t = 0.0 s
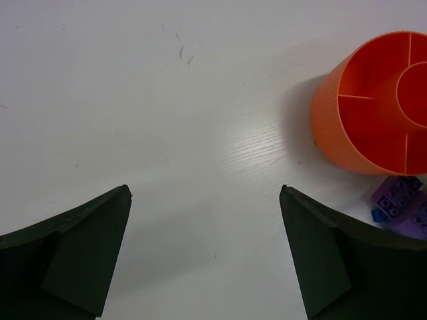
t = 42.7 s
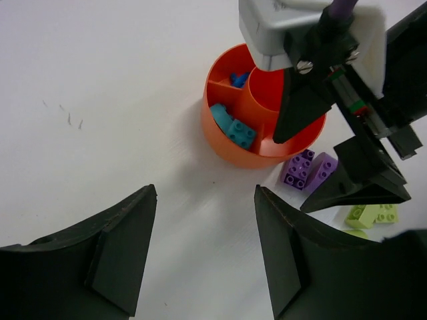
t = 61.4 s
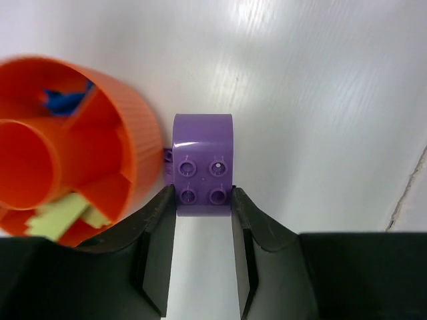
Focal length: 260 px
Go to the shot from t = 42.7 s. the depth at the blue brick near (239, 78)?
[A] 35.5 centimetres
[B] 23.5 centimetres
A
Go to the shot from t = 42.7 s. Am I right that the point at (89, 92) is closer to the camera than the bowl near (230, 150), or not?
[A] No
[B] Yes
A
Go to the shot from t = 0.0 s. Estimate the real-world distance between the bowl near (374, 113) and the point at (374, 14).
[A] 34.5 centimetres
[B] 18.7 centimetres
B
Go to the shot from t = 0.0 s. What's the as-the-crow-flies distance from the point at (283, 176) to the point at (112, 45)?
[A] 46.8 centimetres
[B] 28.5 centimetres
B
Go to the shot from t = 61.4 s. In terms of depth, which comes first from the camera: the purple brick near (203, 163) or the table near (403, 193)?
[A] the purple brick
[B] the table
A
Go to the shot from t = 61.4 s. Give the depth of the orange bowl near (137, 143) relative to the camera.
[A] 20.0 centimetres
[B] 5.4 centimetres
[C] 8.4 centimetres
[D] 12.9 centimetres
A
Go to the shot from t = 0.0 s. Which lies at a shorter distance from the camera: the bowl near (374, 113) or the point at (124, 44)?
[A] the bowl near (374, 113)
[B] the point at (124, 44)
A
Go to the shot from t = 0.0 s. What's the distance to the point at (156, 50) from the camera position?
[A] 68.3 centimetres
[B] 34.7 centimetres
B
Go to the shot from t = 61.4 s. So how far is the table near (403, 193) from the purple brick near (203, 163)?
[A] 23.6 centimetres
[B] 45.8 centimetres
A
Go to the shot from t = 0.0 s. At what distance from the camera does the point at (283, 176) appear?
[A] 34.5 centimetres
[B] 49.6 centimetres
A
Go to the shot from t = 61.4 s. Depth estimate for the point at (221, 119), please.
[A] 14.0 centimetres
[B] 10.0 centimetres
A
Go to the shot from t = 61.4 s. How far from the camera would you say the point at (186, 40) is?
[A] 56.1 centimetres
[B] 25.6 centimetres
B
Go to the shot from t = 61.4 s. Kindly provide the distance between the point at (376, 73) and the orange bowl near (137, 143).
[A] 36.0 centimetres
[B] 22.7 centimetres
B
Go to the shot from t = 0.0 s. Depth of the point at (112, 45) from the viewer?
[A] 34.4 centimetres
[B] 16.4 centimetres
A
